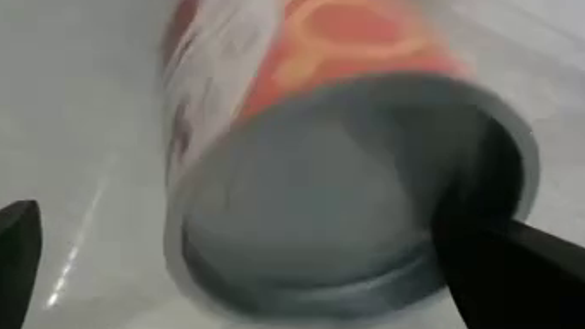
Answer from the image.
- The surface at [78, 240] or the surface at [0, 237], which one's closer? Reply in plain English.
- That's the surface at [0, 237].
- The surface at [575, 281] from the surface at [93, 259], distance? Reply in plain English.
- Close to 0.170 meters.
- How far away does the surface at [453, 50] sit from the point where this was shot? Reply in plain English.
- 0.160 meters.
- Is the surface at [100, 179] in excess of 0.09 meters from the lens?
- yep
- which is nearer, the surface at [93, 259] or the surface at [575, 281]
Reply in plain English.
- The surface at [575, 281] is closer.
- For this image, determine the depth of the surface at [527, 328]. Reply in plain English.
- About 0.091 meters.
